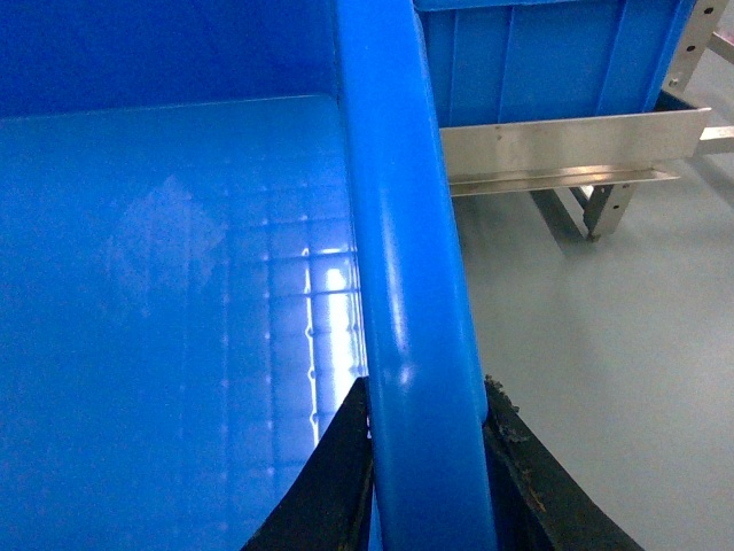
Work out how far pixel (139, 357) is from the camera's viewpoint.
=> 8.9 inches or so.
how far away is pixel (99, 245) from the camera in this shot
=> Its depth is about 9.7 inches.
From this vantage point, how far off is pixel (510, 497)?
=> I'd estimate 2.7 inches.
